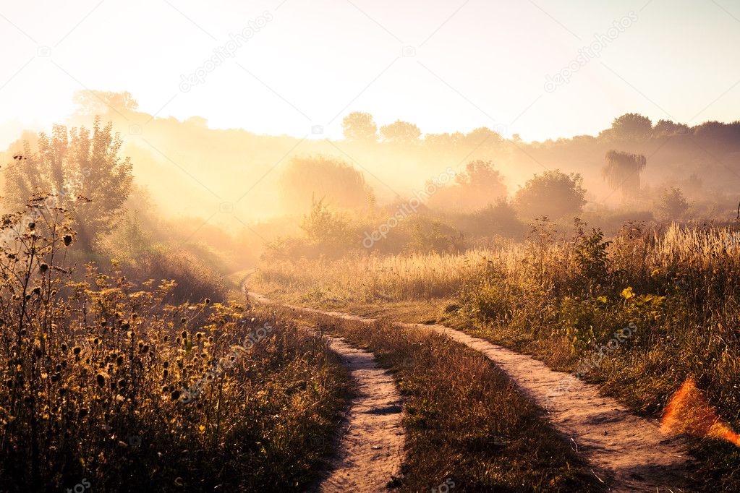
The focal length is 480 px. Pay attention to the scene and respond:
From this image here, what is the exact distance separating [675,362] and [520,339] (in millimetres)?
4127

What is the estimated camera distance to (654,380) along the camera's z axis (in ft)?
21.7

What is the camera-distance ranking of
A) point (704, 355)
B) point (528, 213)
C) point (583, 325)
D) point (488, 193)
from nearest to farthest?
point (704, 355)
point (583, 325)
point (528, 213)
point (488, 193)

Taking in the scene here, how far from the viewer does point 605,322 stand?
9.38m

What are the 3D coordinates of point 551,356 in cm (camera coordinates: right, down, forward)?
(346, 210, 918)

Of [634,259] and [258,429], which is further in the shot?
[634,259]

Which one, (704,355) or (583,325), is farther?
(583,325)

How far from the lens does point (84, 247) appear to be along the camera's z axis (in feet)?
71.7

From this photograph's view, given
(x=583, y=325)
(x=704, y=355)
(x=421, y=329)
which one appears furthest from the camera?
(x=421, y=329)

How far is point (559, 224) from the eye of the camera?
45.4m

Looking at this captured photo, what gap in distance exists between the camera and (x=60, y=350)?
202 inches

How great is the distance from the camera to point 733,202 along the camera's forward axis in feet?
180

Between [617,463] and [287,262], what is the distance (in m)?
32.1

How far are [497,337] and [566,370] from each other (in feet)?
10.0

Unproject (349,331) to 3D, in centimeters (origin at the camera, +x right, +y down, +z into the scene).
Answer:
(-59, 248, 1405)

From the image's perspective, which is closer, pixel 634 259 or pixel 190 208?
pixel 634 259

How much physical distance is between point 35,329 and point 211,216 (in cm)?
5689

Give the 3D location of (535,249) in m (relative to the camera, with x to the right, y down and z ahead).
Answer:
(4.91, 0.08, 14.27)

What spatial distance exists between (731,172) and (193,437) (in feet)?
289

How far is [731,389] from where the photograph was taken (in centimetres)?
584

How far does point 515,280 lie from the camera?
46.0ft

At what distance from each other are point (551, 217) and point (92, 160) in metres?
43.2

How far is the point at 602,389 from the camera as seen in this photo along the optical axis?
7.15 meters
